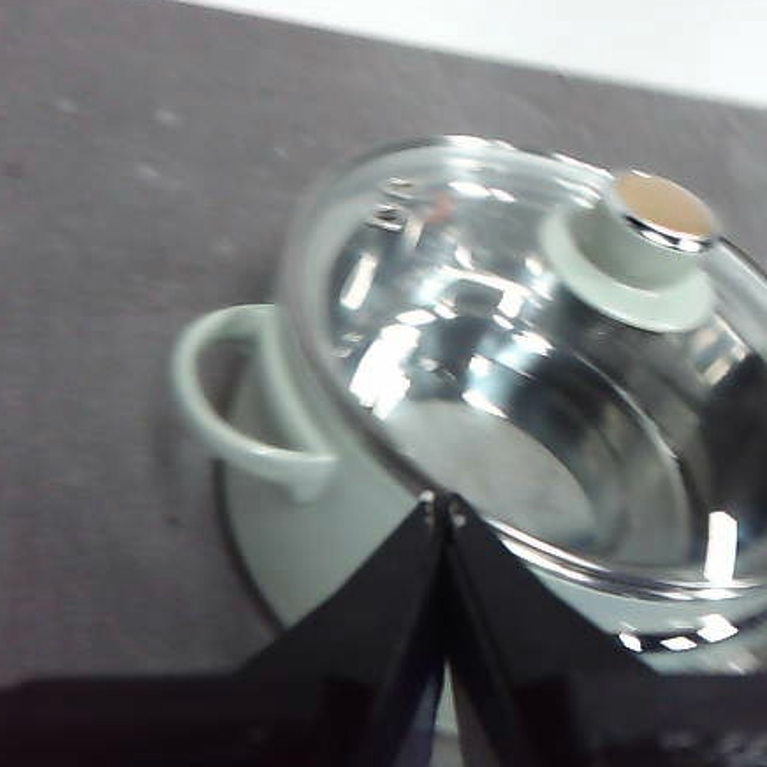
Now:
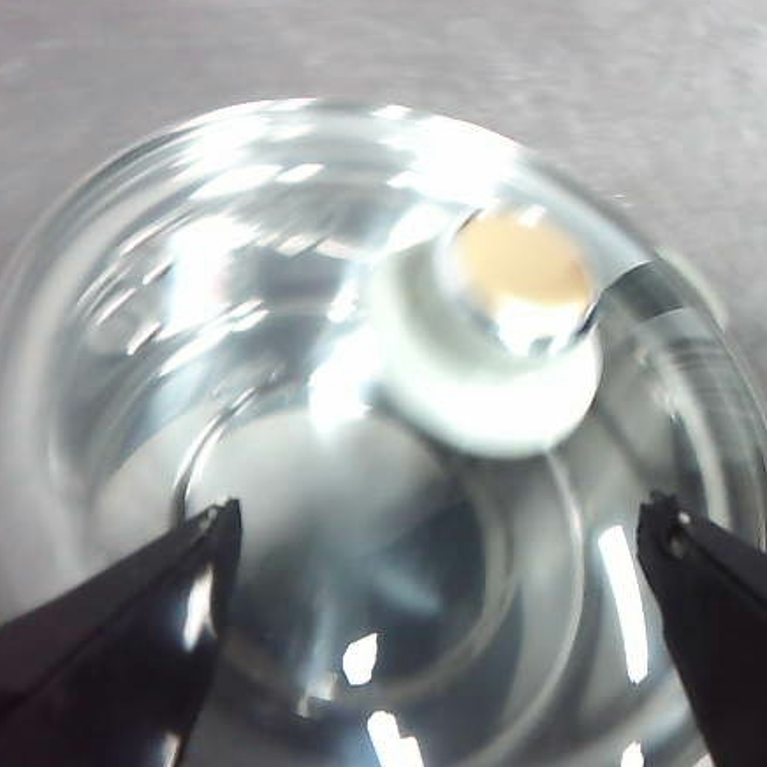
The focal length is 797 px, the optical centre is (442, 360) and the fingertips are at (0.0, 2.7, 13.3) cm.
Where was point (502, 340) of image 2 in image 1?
[650, 236]
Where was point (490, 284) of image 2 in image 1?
[642, 214]
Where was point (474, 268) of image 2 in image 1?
[631, 205]
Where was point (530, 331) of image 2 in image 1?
[668, 234]
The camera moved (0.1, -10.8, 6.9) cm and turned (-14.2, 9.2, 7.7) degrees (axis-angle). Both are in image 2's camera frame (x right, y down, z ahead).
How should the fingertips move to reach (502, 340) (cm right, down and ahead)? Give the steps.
Same point in image 1: (650, 236)
Lens distortion: small
With the camera's turn undone = (650, 236) rotated by (14.2, -9.2, -7.7) degrees = (495, 8)
Disparity in y = 8 - 340 = -332 px
Pixels from centre = 8 - 360 = -352 px
Depth = (focal length * move down - pixels from centre * move ahead) / disparity = (797 * (-10.8) - (-352) * 6.9) / (-332) = (-8607.6 - (-2428.8)) / (-332) = -6178.8 / (-332) = 18.6 cm
Right of the camera = (x - centre x) * depth / focal length = (502 - 442) * 18.6 / 797 = 1.4 cm
Down from the camera = (y - centre y) * depth / focal length = (340 - 360) * 18.6 / 797 = -0.5 cm
From the fingertips = (right, down, depth) - fingertips = (1.4, -0.5, 18.6) - (0.0, 2.7, 13.3) = (1.4, -3.2, 5.3) cm
Between the fingers? no
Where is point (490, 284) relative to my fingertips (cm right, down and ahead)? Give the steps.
Same point in image 1: (642, 214)
Lens distortion: small
With the camera's turn undone = (642, 214) rotated by (14.2, -9.2, -7.7) degrees = (485, -17)
Disparity in y = -17 - 284 = -301 px
Pixels from centre = -17 - 360 = -377 px
Depth = (focal length * move down - pixels from centre * move ahead) / disparity = (797 * (-10.8) - (-377) * 6.9) / (-301) = (-8607.6 - (-2601.3)) / (-301) = -6006.3 / (-301) = 20.0 cm
Right of the camera = (x - centre x) * depth / focal length = (490 - 442) * 20.0 / 797 = 1.2 cm
Down from the camera = (y - centre y) * depth / focal length = (284 - 360) * 20.0 / 797 = -1.9 cm
From the fingertips = (right, down, depth) - fingertips = (1.2, -1.9, 20.0) - (0.0, 2.7, 13.3) = (1.2, -4.6, 6.7) cm
Between the fingers? no
